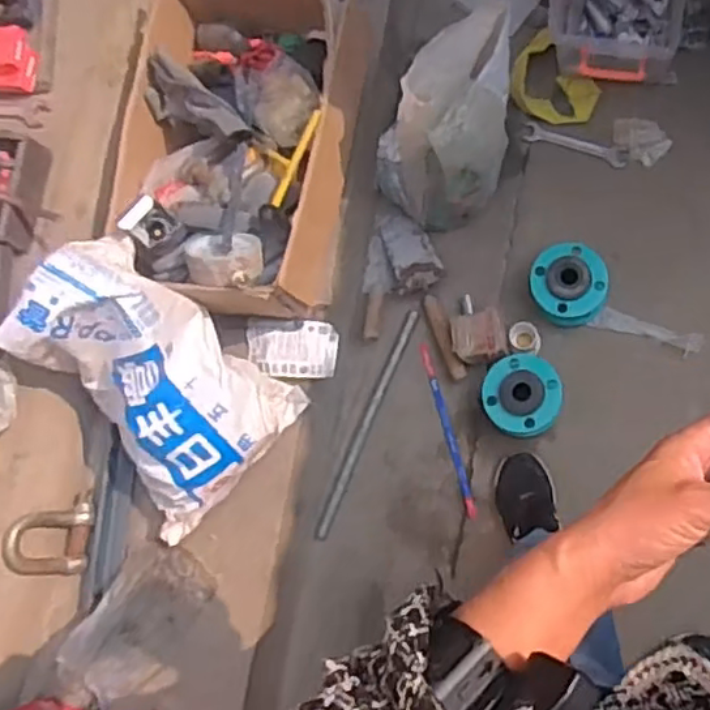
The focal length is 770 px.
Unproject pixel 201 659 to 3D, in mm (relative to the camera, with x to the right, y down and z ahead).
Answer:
(-217, 453, 1222)

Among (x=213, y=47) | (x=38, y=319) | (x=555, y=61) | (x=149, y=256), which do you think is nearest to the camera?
(x=38, y=319)

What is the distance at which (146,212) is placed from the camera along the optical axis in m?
1.081

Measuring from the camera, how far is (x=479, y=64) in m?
1.050

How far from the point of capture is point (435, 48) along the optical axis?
1079 millimetres

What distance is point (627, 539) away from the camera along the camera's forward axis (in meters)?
0.366

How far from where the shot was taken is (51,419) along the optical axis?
48.05 inches

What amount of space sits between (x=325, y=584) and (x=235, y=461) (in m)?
0.297

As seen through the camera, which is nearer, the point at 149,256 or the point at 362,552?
the point at 149,256

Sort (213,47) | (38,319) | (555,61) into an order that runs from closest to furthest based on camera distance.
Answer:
(38,319)
(213,47)
(555,61)

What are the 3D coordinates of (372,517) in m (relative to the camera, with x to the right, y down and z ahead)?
(0.038, 0.275, 1.332)

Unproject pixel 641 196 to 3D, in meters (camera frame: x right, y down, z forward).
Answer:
(0.522, -0.289, 1.331)

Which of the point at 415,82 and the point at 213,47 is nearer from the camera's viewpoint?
the point at 415,82

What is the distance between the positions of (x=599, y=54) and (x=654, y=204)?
0.279 m

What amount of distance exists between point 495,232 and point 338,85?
38.8 cm

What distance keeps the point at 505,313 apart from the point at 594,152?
357mm

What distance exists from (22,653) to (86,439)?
32.9 cm

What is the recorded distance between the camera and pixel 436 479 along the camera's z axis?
132.5 cm

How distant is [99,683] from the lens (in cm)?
121.8

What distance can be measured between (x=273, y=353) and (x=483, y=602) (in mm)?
905

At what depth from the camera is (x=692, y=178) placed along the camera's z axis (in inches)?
51.93

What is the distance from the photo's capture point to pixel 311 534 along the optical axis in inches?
52.34

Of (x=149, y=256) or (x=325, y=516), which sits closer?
(x=149, y=256)
